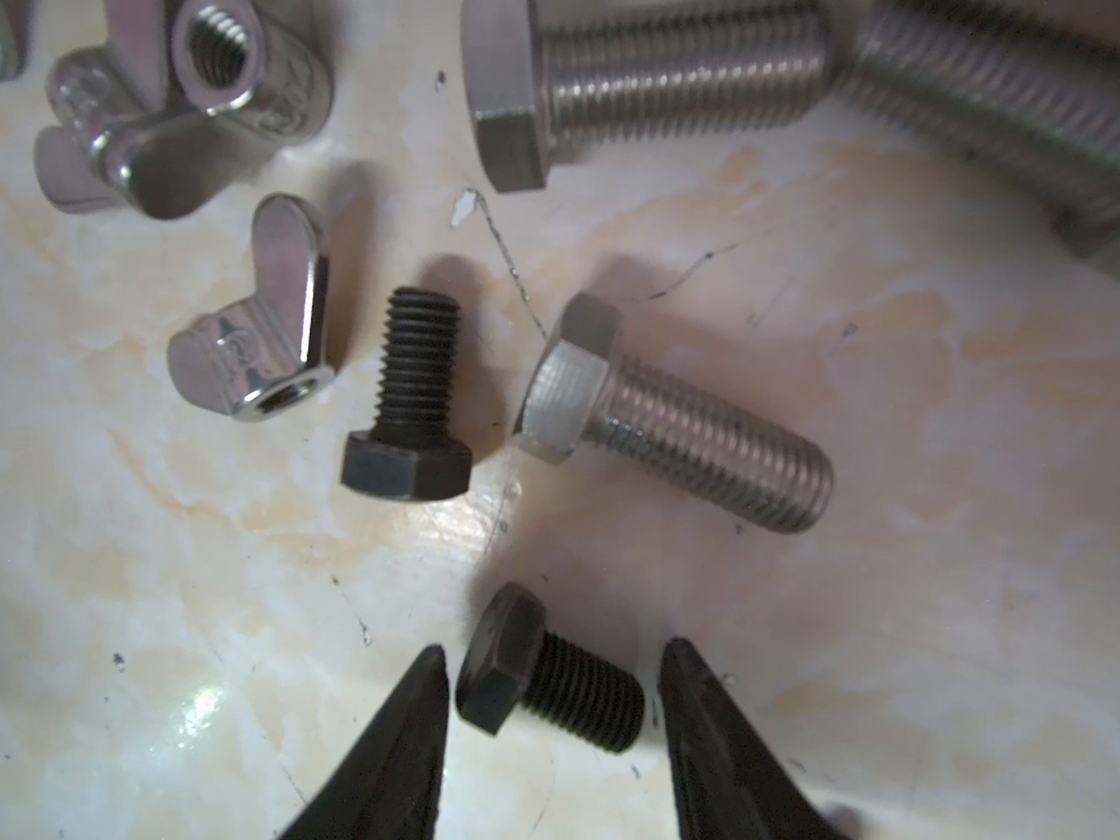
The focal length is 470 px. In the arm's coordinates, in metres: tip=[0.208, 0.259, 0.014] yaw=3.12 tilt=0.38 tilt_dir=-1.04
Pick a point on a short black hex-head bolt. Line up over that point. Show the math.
Short black hex-head bolt: pixel (554, 692)
Spot straight below the gripper: (561, 678)
Offset right in the picture ≈ -0.001 m
Offset up in the picture ≈ 0.000 m
Picture right, in the arm's axes = (cos(yaw), sin(yaw)) = (cos(3.12), sin(3.12)) = (-1.000, 0.022)
Picture up, in the arm's axes = (-sin(yaw), cos(yaw)) = (-0.022, -1.000)
Move = offset right * picture right + offset up * picture up = -0.001 * (-1.000, 0.022) + 0.000 * (-0.022, -1.000) = (0.001, 0.000) m
Target = tip + move = (0.208, 0.259) + (0.001, 0.000) = (0.209, 0.259) m
Distance to move = sqrt(0.001^2 + 0.000^2) = 0.001 m
Lined up already (within 0.02 m)? 0.001 < 0.02, so yes
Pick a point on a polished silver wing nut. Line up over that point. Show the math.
Polished silver wing nut: pixel (255, 349)
Spot straight below the gripper: (561, 678)
Offset right in the picture ≈ -0.054 m
Offset up in the picture ≈ 0.061 m
Picture right, in the arm's axes = (cos(yaw), sin(yaw)) = (cos(3.12), sin(3.12)) = (-1.000, 0.022)
Picture up, in the arm's axes = (-sin(yaw), cos(yaw)) = (-0.022, -1.000)
Move = offset right * picture right + offset up * picture up = -0.054 * (-1.000, 0.022) + 0.061 * (-0.022, -1.000) = (0.053, -0.062) m
Target = tip + move = (0.208, 0.259) + (0.053, -0.062) = (0.261, 0.197) m
Distance to move = sqrt(0.053^2 + (-0.062)^2) = 0.082 m
Lined up already (within 0.02 m)? 0.082 >= 0.02, so no
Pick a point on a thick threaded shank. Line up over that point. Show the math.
Thick threaded shank: pixel (679, 436)
Spot straight below the gripper: (561, 678)
Offset right in the picture ≈ 0.020 m
Offset up in the picture ≈ 0.049 m
Picture right, in the arm's axes = (cos(yaw), sin(yaw)) = (cos(3.12), sin(3.12)) = (-1.000, 0.022)
Picture up, in the arm's axes = (-sin(yaw), cos(yaw)) = (-0.022, -1.000)
Move = offset right * picture right + offset up * picture up = 0.020 * (-1.000, 0.022) + 0.049 * (-0.022, -1.000) = (-0.021, -0.049) m
Target = tip + move = (0.208, 0.259) + (-0.021, -0.049) = (0.187, 0.210) m
Distance to move = sqrt((-0.021)^2 + (-0.049)^2) = 0.053 m
Lined up already (within 0.02 m)? 0.053 >= 0.02, so no
